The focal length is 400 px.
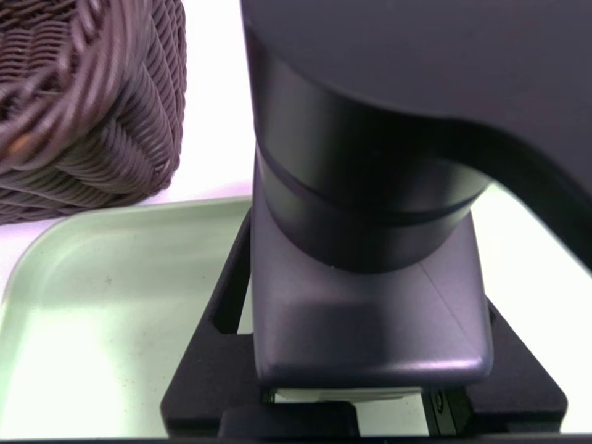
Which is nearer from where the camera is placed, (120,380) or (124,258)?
(120,380)

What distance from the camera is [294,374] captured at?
0.066 metres

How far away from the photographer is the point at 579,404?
13.6cm

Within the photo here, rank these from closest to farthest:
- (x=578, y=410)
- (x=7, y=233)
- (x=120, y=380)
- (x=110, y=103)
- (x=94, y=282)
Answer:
(x=110, y=103)
(x=578, y=410)
(x=120, y=380)
(x=94, y=282)
(x=7, y=233)

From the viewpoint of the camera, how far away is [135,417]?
0.155 m

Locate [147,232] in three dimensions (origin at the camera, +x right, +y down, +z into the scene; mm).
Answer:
(-70, 5, 189)

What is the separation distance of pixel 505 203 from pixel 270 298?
14.3 cm

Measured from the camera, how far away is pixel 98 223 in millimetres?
186

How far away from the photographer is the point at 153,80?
15.4 centimetres

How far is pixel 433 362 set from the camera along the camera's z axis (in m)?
0.065

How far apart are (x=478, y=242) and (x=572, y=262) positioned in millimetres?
37

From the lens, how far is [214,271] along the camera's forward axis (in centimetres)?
17.8

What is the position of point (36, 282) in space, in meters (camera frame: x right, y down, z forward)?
(-0.118, 0.027, 0.181)

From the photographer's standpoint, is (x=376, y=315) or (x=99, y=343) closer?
(x=376, y=315)

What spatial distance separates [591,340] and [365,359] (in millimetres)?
128

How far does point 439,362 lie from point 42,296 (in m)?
0.181

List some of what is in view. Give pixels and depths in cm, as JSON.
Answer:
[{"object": "dark brown basket", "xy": [32, 111], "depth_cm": 9.4}, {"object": "black pump bottle", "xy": [370, 258], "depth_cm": 6.5}]

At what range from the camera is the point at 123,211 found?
18.4 cm
